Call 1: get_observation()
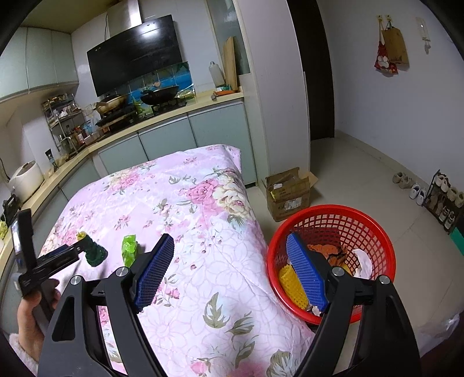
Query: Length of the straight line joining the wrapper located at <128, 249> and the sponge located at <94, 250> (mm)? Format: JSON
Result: {"result_mm": 103}
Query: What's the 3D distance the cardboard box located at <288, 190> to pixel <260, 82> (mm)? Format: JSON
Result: {"result_mm": 636}
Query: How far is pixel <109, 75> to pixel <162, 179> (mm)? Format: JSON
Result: {"result_mm": 1455}
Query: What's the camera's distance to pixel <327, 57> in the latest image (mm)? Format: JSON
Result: {"result_mm": 1454}
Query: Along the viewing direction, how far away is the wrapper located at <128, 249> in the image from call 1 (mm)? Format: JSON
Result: {"result_mm": 234}
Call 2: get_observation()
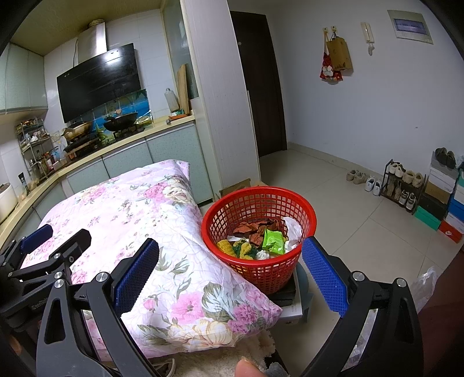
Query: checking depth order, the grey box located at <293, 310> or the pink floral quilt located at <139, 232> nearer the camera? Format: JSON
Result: {"result": "pink floral quilt"}
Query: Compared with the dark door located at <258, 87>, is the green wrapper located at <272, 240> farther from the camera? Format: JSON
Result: {"result": false}
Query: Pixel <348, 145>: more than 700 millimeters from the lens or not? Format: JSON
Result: {"result": true}
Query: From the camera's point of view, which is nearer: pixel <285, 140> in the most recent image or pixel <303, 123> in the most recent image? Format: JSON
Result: {"result": "pixel <303, 123> in the most recent image"}
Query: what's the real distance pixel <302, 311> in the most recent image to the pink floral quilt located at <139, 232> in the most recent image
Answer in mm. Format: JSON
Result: {"result_mm": 448}
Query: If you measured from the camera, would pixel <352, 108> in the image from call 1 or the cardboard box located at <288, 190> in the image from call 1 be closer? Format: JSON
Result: {"result": "cardboard box located at <288, 190> in the image from call 1"}
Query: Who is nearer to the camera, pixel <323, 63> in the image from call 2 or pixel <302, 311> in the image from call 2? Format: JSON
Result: {"result": "pixel <302, 311> in the image from call 2"}
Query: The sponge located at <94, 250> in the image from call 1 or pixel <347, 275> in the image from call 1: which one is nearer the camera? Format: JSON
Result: {"result": "pixel <347, 275> in the image from call 1"}
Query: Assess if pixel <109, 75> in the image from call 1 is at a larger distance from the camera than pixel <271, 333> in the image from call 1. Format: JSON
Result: {"result": true}
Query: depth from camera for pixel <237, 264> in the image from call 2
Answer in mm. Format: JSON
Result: {"result_mm": 239}
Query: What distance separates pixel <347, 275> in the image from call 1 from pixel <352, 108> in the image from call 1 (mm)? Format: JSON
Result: {"result_mm": 2281}
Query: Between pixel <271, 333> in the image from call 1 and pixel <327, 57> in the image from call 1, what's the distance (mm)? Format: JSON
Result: {"result_mm": 2456}
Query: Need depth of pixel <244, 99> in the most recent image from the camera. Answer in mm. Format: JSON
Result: {"result_mm": 1051}
